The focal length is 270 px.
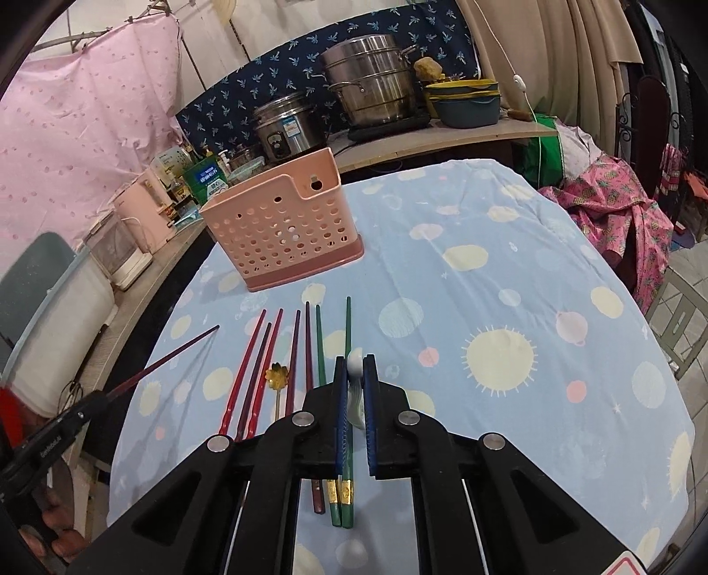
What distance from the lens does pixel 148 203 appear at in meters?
0.631

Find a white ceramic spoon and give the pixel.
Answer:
(355, 368)

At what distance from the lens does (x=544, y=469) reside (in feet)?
0.426

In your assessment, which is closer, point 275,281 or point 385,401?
point 385,401

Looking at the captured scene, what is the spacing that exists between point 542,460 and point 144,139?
150.8cm

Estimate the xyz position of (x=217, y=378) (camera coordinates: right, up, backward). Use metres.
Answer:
(-0.166, -0.098, -0.291)

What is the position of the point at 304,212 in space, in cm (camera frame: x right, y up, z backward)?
(-6.2, 10.2, -31.7)

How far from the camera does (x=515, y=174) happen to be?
0.437m

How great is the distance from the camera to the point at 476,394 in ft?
0.632

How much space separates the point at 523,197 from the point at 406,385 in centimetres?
35.4

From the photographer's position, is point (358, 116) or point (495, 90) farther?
point (358, 116)

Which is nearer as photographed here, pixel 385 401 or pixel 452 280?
pixel 385 401

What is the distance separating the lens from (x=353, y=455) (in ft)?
0.622

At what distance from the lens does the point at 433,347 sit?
23.7 cm

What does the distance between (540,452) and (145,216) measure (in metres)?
0.989

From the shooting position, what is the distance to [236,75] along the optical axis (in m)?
0.849

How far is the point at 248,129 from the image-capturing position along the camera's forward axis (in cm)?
107.4

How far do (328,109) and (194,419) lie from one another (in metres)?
1.247
